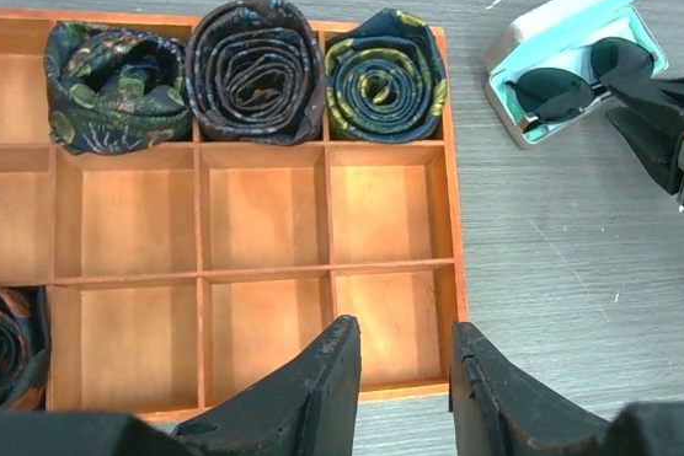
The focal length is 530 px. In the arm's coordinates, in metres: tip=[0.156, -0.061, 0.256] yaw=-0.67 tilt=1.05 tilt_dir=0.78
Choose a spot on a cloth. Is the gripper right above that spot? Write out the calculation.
Cloth: pixel (117, 100)
Spot straight below the gripper: (336, 343)
Gap right in the picture ≈ -0.134 m
Gap up in the picture ≈ 0.135 m
Picture right, in the arm's axes = (cos(yaw), sin(yaw)) = (cos(-0.67), sin(-0.67)) = (0.784, -0.621)
Picture up, in the arm's axes = (-sin(yaw), cos(yaw)) = (0.621, 0.784)
Move = gap right · picture right + gap up · picture up = -0.134 · (0.784, -0.621) + 0.135 · (0.621, 0.784) = (-0.021, 0.189) m
Target = tip + move = (0.156, -0.061) + (-0.021, 0.189) = (0.135, 0.128) m
Distance to move = √((-0.021)² + 0.189²) = 0.190 m
Lined up (within 0.02 m)? 0.190 ≥ 0.02, so no
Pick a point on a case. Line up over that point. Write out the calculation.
Case: pixel (203, 245)
Spot straight below the gripper: (336, 343)
Gap right in the picture ≈ -0.090 m
Gap up in the picture ≈ 0.062 m
Picture right, in the arm's axes = (cos(yaw), sin(yaw)) = (cos(-0.67), sin(-0.67)) = (0.784, -0.621)
Picture up, in the arm's axes = (-sin(yaw), cos(yaw)) = (0.621, 0.784)
Move = gap right · picture right + gap up · picture up = -0.090 · (0.784, -0.621) + 0.062 · (0.621, 0.784) = (-0.032, 0.104) m
Target = tip + move = (0.156, -0.061) + (-0.032, 0.104) = (0.124, 0.043) m
Distance to move = √((-0.032)² + 0.104²) = 0.109 m
Lined up before moving (within 0.02 m)? 0.109 ≥ 0.02, so no
